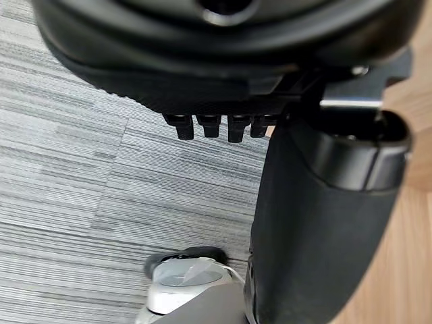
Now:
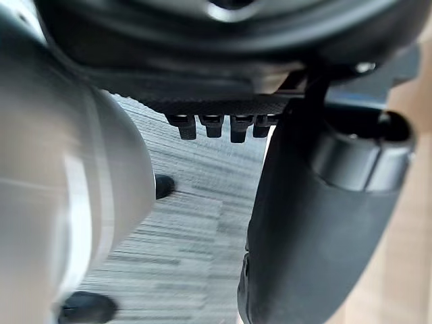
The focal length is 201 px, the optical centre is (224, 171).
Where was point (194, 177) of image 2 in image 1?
[245, 237]
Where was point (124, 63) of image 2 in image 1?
on the gripper
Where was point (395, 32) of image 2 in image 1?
on the gripper
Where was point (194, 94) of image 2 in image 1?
on the gripper
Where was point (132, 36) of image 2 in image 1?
on the gripper
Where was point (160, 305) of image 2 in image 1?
out of view
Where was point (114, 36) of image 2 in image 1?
on the gripper
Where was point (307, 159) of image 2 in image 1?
on the gripper
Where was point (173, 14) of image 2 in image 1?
on the gripper
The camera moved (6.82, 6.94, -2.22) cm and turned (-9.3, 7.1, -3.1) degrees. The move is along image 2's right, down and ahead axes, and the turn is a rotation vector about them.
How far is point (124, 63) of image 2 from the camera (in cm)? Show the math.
In image 1: it moves with the camera, so can't triangulate
Depth by eye ≈ 4.7 cm
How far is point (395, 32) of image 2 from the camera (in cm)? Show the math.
In image 1: it moves with the camera, so can't triangulate
Depth by eye ≈ 4.0 cm
